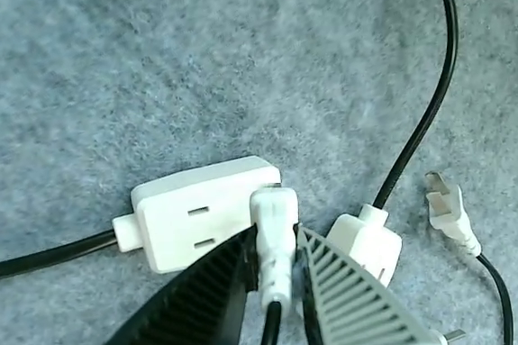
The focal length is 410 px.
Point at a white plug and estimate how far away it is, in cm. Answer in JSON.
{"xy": [447, 214], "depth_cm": 21.0}
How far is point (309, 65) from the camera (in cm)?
17.1
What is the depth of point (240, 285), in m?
0.112
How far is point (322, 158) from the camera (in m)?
0.183
